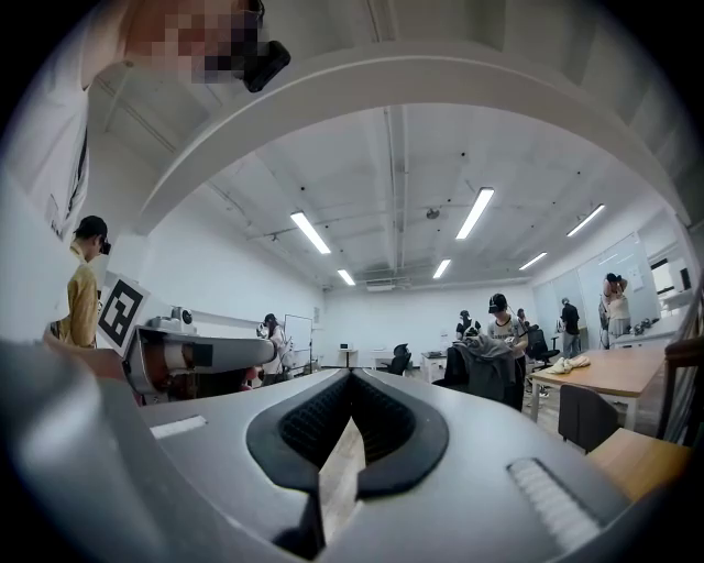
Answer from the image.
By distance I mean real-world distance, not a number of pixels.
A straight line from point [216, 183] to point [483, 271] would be 757 centimeters long.
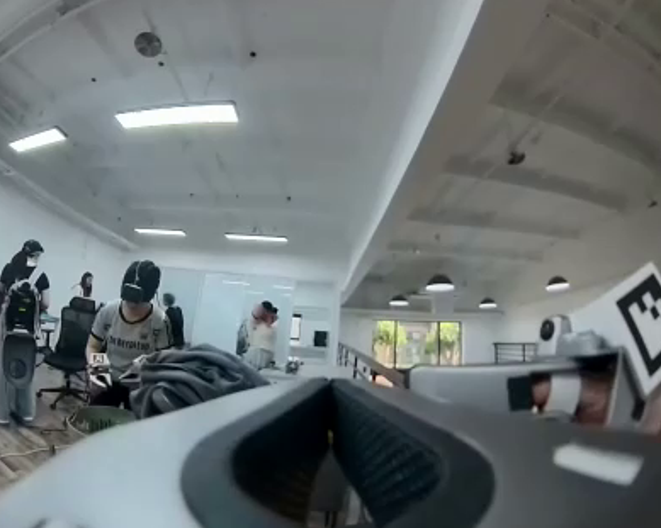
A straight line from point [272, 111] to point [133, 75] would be 174 centimeters long.
